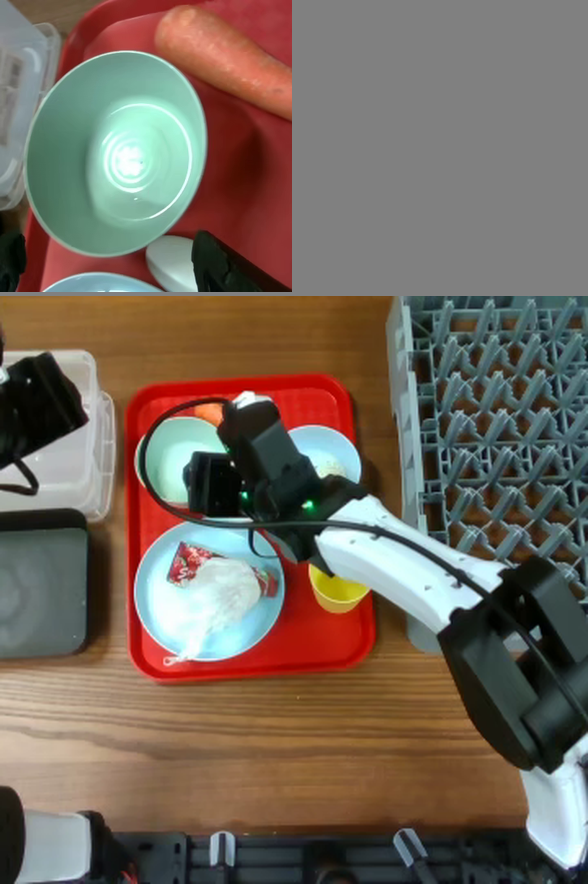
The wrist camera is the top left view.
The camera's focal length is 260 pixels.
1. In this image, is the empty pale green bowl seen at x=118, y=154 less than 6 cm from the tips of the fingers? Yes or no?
no
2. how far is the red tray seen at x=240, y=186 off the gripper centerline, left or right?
right: 7.7 cm
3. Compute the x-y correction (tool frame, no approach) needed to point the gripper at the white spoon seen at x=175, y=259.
right: 3.9 cm, down: 5.2 cm
